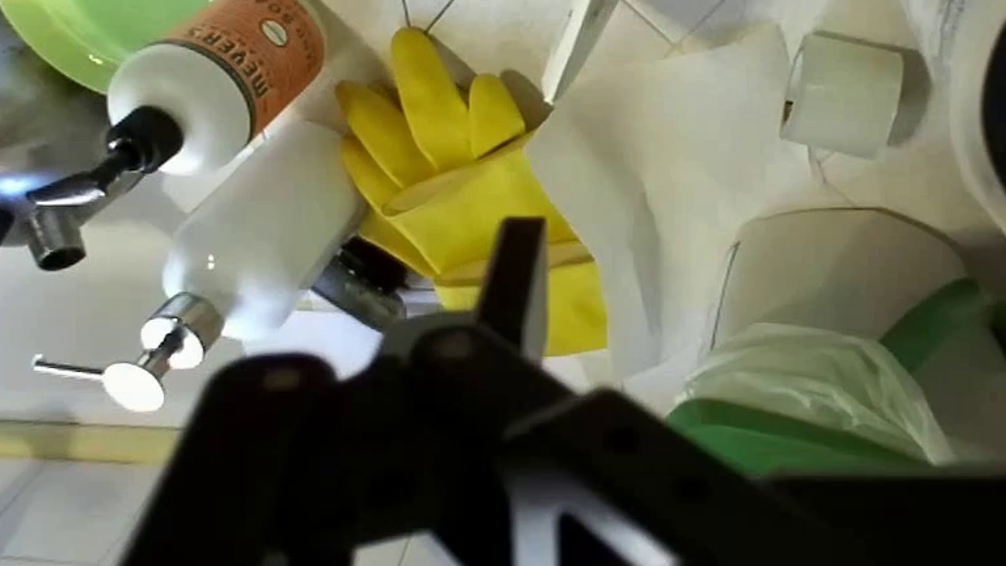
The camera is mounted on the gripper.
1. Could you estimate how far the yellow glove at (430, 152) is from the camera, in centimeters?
53.8 cm.
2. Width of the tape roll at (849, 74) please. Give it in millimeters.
54 mm.
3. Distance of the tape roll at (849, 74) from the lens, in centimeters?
47.8 cm.
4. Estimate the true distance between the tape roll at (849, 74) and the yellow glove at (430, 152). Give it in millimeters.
232 mm.
